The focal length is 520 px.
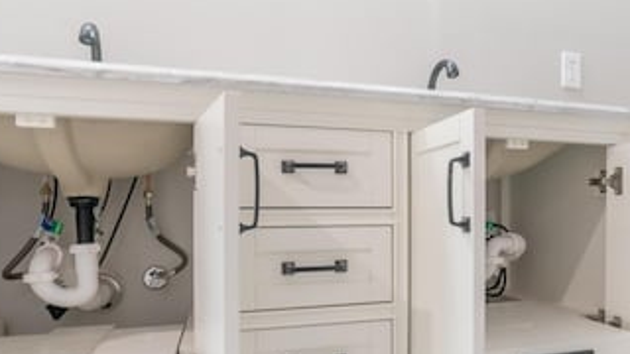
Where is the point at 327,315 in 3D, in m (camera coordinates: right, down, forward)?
(0.03, 0.24, 0.89)

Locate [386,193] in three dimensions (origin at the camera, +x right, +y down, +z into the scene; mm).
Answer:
(136, 32, 934)

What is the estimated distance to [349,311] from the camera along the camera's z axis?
2.95ft

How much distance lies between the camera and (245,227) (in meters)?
0.82

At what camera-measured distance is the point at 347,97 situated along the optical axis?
0.91m

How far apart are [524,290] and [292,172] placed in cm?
92

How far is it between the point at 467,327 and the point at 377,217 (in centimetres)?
27

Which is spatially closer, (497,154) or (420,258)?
(420,258)

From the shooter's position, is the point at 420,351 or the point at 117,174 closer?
the point at 420,351

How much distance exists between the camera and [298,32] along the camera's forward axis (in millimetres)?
1428

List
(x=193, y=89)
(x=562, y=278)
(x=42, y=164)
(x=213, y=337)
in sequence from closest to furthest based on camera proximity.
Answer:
(x=213, y=337), (x=193, y=89), (x=42, y=164), (x=562, y=278)

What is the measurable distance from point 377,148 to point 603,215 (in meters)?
0.61

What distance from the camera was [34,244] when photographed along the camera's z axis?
1.24 metres

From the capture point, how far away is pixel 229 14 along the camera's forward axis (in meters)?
1.39

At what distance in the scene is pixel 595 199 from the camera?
1.16 meters

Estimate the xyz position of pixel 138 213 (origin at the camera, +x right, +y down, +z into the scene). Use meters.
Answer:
(-0.42, 0.09, 1.32)

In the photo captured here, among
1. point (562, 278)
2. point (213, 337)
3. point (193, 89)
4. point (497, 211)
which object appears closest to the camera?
point (213, 337)

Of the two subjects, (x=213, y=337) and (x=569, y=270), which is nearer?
(x=213, y=337)

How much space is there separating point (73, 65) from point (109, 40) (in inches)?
20.6

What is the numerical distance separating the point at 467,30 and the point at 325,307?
3.40ft

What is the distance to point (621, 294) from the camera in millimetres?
1034

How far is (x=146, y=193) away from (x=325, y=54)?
59 cm

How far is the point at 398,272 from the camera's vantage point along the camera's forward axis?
925mm
